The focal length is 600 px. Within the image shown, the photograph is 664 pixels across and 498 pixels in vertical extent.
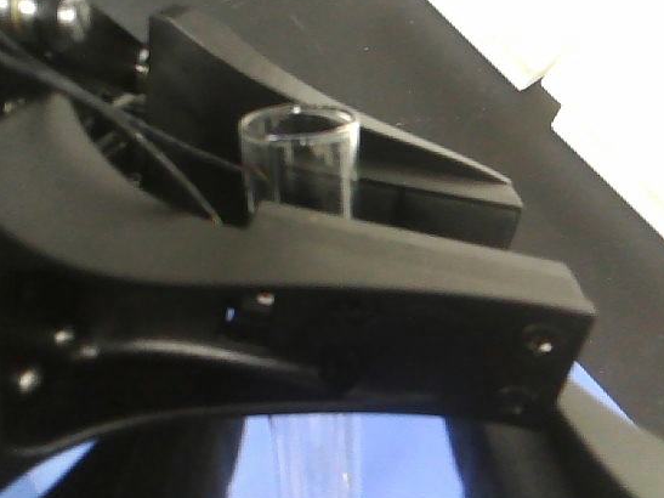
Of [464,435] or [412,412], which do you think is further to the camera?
[464,435]

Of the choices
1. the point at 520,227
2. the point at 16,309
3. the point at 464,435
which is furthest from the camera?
the point at 520,227

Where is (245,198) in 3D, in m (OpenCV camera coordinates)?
(-0.019, -0.011, 0.136)

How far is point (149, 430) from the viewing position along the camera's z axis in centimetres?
8.6

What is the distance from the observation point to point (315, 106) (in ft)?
0.370

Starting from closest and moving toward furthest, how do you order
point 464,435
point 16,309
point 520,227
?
point 16,309, point 464,435, point 520,227

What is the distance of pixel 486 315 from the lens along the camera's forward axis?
0.229 feet

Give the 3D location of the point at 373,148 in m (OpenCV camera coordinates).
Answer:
(0.009, -0.023, 0.135)

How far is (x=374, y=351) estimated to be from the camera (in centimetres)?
7.1

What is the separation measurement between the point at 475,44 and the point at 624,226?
15.1 centimetres

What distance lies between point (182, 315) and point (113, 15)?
40.1 centimetres

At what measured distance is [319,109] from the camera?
11.2 centimetres

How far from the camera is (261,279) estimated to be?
66 mm

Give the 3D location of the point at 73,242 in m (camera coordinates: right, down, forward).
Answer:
(-0.027, -0.001, 0.063)

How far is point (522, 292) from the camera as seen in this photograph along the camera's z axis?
71 millimetres

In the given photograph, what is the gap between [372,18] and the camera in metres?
0.427

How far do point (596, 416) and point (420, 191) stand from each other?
0.061 m

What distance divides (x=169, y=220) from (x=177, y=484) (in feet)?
0.119

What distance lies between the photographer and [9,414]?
0.068m

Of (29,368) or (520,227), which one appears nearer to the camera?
(29,368)

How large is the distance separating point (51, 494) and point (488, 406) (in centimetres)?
5.5

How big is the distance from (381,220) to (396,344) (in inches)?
2.51

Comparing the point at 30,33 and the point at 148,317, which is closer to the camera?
the point at 148,317
